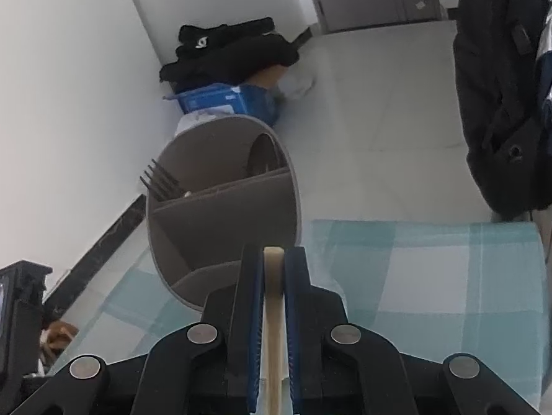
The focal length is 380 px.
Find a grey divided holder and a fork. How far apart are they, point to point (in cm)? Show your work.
Grey divided holder: pixel (227, 216), depth ≈ 26.6 cm
Fork: pixel (161, 182), depth ≈ 27.8 cm
Offset across the image ≈ 5.7 cm
Depth offset = 27.8 - 26.6 = 1.2 cm
Total distance = sqrt(offset across the image^2 + depth offset^2) = sqrt(5.7^2 + 1.2^2) = 5.8 cm
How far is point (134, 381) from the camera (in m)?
0.067
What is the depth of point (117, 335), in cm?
35.7
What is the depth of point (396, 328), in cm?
27.9
